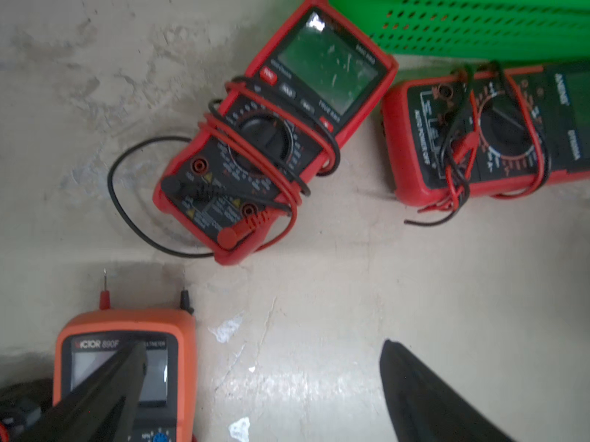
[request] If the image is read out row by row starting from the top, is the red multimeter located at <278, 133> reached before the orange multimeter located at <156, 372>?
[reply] Yes
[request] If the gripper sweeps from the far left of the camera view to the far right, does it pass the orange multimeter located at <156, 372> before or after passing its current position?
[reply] Before
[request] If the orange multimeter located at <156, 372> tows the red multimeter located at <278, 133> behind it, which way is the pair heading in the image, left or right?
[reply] Left
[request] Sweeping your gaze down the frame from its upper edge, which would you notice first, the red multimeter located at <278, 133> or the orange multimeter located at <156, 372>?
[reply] The red multimeter
